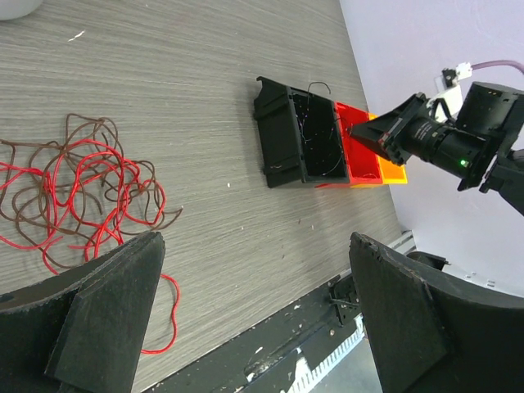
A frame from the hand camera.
What lateral correction lines the TCP up with the black bin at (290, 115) (millimeters)? Tell me briefly.
Something like 44 mm to the right.
Distance from the jaw tips to the black bin along the approach axis (millimeters)? Tell me briefly.
It's 294 mm.
